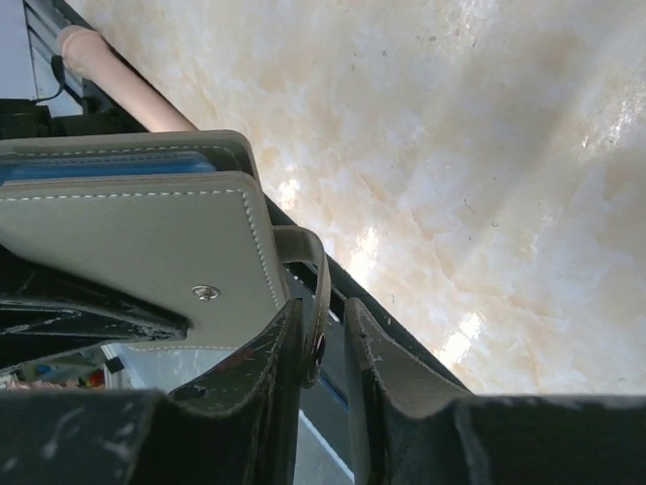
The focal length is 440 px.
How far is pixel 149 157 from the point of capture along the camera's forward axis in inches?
4.10

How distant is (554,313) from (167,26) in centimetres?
36.1

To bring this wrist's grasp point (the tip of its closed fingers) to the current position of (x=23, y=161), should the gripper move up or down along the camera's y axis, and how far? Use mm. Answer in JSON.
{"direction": "up", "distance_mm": 41}

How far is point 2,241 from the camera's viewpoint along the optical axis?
11.8 centimetres

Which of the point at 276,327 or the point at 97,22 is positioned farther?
the point at 97,22

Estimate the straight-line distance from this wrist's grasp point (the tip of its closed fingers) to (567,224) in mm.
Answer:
113

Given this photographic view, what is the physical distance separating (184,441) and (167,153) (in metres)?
0.082

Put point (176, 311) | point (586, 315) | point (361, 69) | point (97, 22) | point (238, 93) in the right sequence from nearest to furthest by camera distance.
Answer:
point (176, 311) → point (586, 315) → point (361, 69) → point (238, 93) → point (97, 22)

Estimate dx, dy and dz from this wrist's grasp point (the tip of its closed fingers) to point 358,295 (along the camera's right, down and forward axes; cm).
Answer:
(2.4, 1.4, 14.5)

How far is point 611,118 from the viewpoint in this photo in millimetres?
160

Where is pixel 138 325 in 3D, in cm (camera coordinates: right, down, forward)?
(-6.2, 2.8, 14.8)

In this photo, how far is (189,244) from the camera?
0.380 feet

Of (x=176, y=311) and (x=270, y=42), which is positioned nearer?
(x=176, y=311)

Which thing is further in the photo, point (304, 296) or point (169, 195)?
point (304, 296)

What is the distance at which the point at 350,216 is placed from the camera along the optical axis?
0.277 meters

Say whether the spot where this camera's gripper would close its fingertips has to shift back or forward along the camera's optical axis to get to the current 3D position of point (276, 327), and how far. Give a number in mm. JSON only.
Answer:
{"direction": "back", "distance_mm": 37}

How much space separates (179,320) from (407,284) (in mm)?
145

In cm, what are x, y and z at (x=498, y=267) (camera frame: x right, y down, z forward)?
(8.6, 1.2, 21.2)

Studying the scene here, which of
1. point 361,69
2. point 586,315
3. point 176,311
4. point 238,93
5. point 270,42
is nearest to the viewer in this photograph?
point 176,311

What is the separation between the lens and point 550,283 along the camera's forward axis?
0.196m

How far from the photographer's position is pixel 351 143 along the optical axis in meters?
0.258

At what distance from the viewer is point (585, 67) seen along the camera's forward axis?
0.162 metres

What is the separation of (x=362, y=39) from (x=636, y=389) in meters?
0.211

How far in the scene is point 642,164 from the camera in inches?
6.20

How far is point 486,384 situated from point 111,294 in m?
0.196

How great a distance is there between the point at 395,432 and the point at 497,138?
0.180 metres

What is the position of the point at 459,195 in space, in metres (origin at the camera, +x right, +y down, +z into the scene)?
(0.068, -0.023, 0.216)
